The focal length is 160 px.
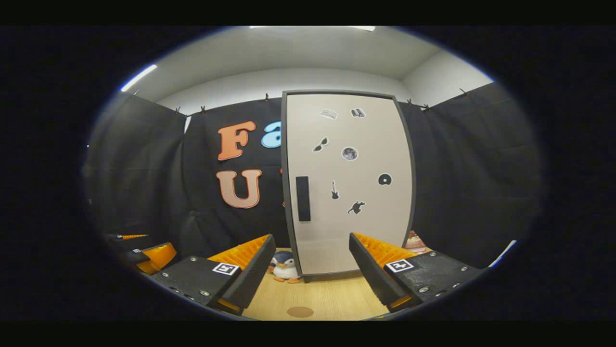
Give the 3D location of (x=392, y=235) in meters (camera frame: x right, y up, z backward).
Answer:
(0.274, -0.216, -0.417)

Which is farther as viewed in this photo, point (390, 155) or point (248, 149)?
point (248, 149)

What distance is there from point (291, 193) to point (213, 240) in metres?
0.868

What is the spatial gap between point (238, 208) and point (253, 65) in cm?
182.2

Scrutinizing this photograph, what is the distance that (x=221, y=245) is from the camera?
2.808ft

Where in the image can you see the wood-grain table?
(332, 299)

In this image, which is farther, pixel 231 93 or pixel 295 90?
pixel 231 93

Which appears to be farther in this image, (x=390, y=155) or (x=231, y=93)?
(x=231, y=93)

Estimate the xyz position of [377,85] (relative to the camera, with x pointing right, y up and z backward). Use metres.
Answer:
(0.939, 1.440, -1.600)

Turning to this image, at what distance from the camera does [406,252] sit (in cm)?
8.7

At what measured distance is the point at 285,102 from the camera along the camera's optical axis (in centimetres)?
43.6

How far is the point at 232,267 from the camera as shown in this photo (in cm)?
7.0

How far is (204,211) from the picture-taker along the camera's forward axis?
82.2 centimetres

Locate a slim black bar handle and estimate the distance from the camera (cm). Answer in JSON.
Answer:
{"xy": [302, 198], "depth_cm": 40.3}

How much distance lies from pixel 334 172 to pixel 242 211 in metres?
0.734

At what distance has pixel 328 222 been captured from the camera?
0.420 m

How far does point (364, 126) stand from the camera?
42.7 centimetres

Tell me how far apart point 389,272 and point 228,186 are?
98.7 centimetres

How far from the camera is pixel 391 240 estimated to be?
419 millimetres
